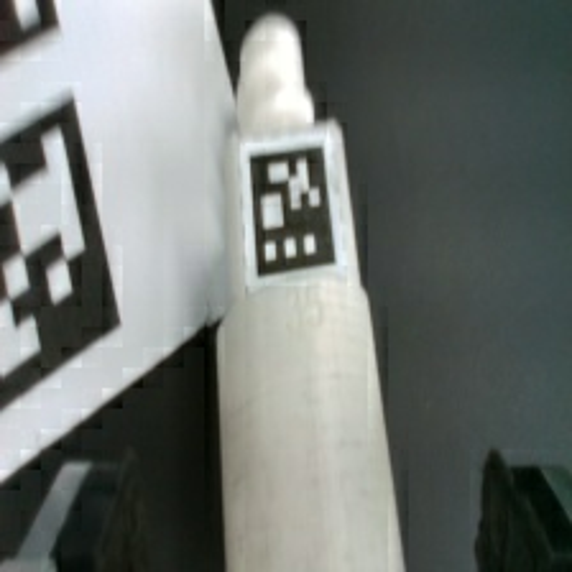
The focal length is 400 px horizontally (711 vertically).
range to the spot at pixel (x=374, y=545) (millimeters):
84
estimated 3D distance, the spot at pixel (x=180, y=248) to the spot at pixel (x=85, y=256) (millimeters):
29
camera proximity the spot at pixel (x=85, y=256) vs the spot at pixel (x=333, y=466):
spot at pixel (x=333, y=466)
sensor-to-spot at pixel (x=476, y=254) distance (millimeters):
139
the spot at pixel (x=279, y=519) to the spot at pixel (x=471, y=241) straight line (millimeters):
93
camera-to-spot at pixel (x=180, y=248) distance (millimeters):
131
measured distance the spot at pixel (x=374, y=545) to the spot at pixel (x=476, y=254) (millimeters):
81
